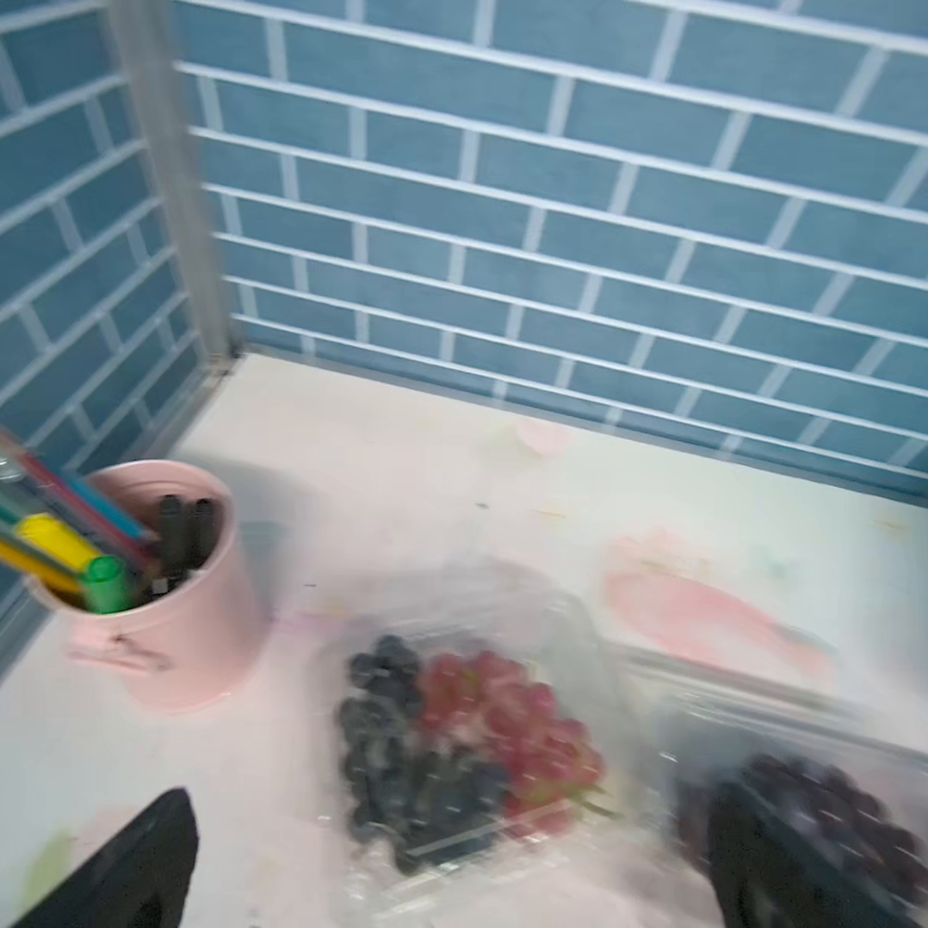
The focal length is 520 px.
Question: Measured only along the gripper's pointing direction, how far away from the fingertips is the red-grape container seen at (417,720)? Answer in a sentence.
Answer: To be level with the red-grape container seen at (417,720), the gripper must still advance 15.8 cm.

Question: How far to the side of the end effector does the red-grape container seen at (417,720) lie? Answer in a sentence.
Answer: Measured sideways from the fingers, the position of the red-grape container seen at (417,720) is 2.0 cm to the left.

